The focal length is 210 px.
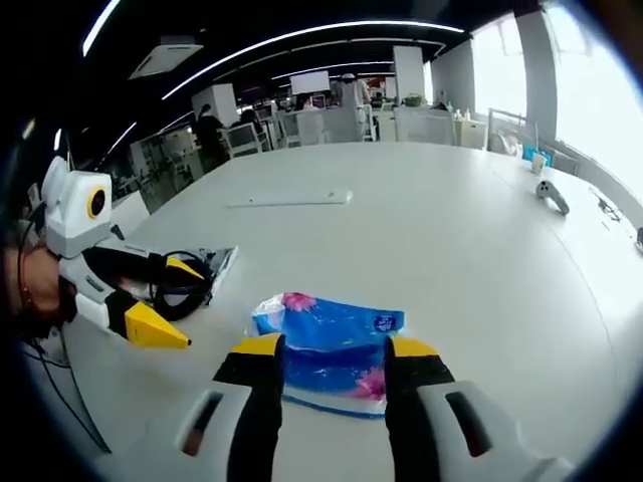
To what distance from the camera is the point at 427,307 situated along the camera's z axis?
0.671ft

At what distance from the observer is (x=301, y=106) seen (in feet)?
7.284

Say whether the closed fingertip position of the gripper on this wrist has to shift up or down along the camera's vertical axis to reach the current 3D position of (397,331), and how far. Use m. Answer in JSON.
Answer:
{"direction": "down", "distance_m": 0.025}

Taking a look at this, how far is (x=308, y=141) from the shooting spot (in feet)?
4.778

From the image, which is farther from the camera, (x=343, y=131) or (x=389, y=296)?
(x=343, y=131)

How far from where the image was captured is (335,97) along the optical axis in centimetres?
225.2

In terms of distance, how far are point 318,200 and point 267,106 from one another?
3.497m

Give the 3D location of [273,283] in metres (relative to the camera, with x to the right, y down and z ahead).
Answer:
(-0.073, 0.050, 0.263)

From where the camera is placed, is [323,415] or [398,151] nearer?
[323,415]

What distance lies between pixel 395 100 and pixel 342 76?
3.262 m

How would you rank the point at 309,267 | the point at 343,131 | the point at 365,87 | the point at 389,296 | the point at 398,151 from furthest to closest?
the point at 365,87 → the point at 343,131 → the point at 398,151 → the point at 309,267 → the point at 389,296

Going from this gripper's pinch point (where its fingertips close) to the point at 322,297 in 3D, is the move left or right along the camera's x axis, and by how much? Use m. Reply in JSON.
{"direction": "left", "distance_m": 0.021}

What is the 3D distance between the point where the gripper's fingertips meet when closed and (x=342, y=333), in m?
0.066

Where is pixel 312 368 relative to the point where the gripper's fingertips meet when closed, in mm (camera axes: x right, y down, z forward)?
(-27, 53, 35)

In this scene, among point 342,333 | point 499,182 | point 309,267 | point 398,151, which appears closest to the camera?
point 342,333

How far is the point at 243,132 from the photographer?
2.453 metres

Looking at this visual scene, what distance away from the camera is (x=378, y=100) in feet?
13.356

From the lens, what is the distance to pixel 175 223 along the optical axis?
475 millimetres

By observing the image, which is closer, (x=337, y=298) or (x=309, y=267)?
(x=337, y=298)

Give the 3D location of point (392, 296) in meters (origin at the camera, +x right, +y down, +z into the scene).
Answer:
(0.069, 0.058, 0.224)

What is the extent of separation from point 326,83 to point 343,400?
3.466 metres

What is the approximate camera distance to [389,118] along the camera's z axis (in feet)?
7.976

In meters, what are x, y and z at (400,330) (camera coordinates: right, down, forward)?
(0.065, 0.080, 0.178)

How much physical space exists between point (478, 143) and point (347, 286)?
3228mm

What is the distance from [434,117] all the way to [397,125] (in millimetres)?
285

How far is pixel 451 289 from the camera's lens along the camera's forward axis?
0.216m

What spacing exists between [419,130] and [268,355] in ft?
4.935
